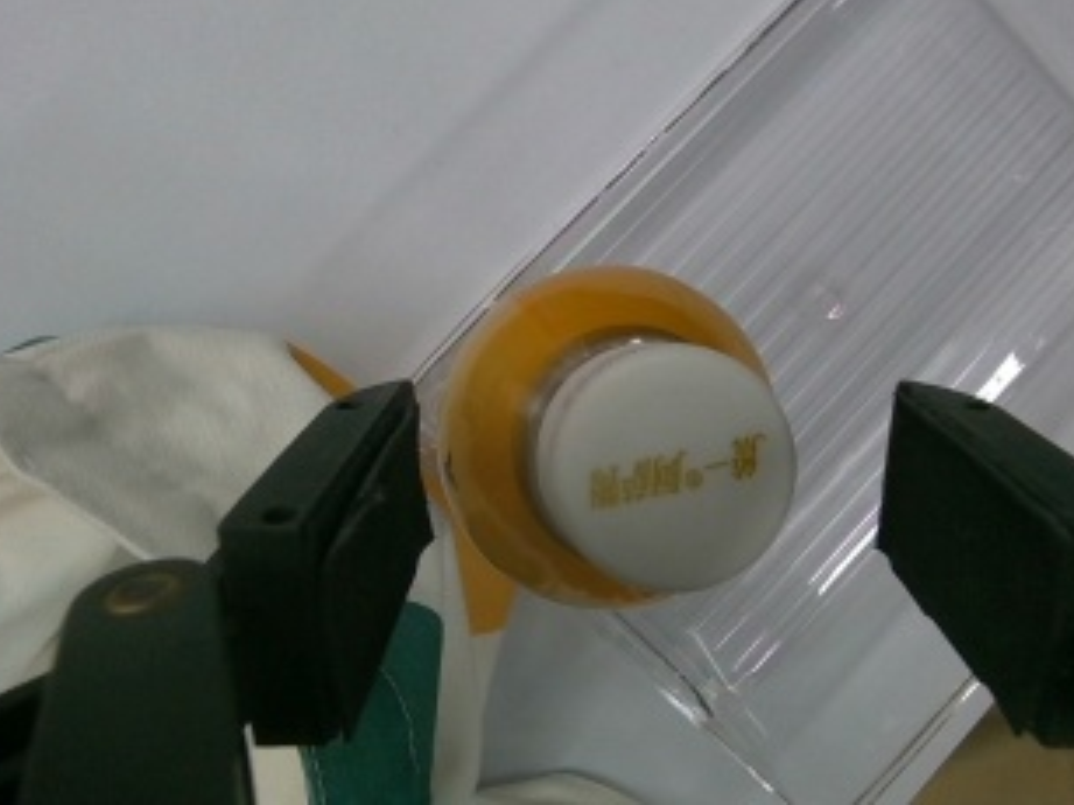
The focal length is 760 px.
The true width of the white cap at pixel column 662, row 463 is 30 millimeters.
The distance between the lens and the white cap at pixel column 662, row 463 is 87 millimeters.
